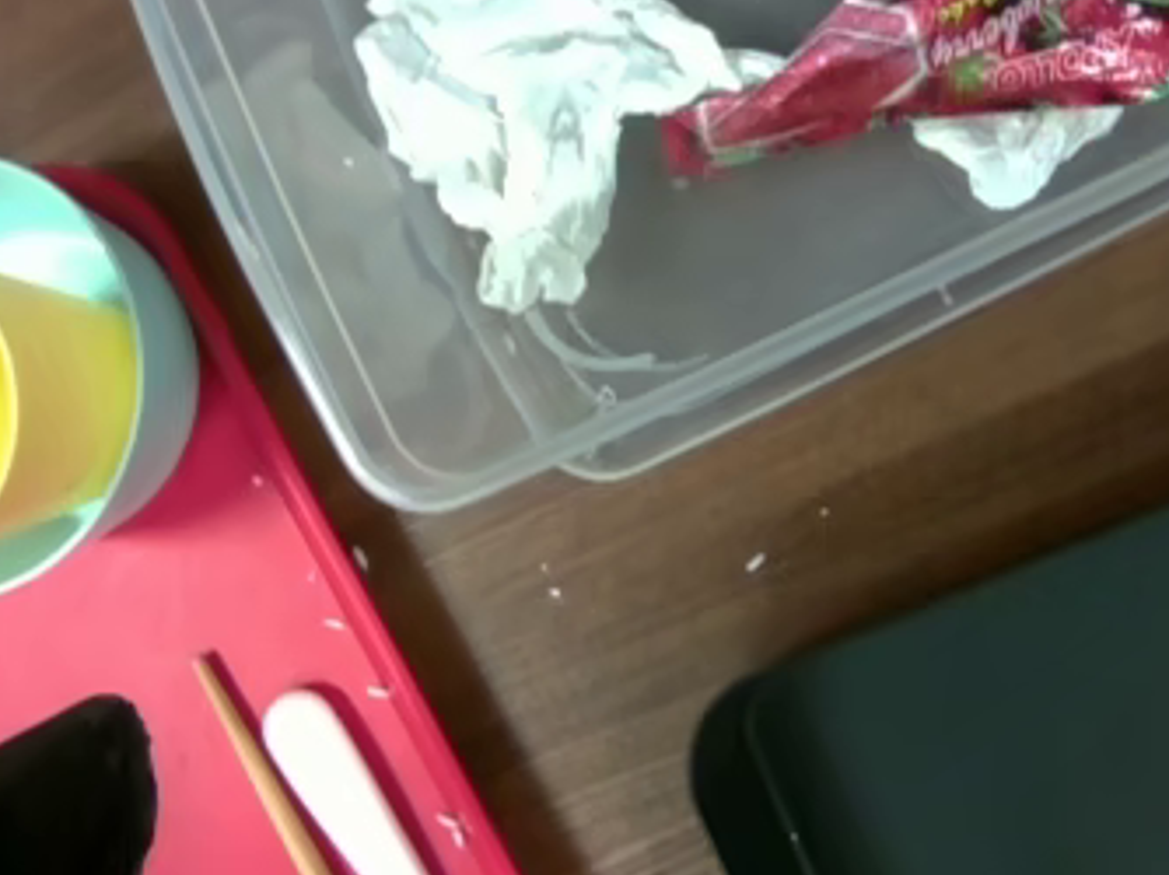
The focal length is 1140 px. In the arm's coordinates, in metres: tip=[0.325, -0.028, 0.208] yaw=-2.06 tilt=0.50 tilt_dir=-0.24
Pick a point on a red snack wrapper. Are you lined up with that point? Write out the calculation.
Red snack wrapper: pixel (1048, 15)
Spot straight below the gripper: (803, 511)
Offset right in the picture ≈ 0.059 m
Offset up in the picture ≈ 0.122 m
Picture right, in the arm's axes = (cos(yaw), sin(yaw)) = (cos(-2.06), sin(-2.06)) = (-0.470, -0.883)
Picture up, in the arm's axes = (-sin(yaw), cos(yaw)) = (0.883, -0.470)
Move = offset right × picture right + offset up × picture up = 0.059 × (-0.470, -0.883) + 0.122 × (0.883, -0.470) = (0.080, -0.109) m
Goal = tip + move = (0.325, -0.028) + (0.080, -0.109) = (0.405, -0.137) m
Length of the move = √(0.080² + (-0.109)²) = 0.135 m
Lined up (within 0.02 m)? 0.135 ≥ 0.02, so no
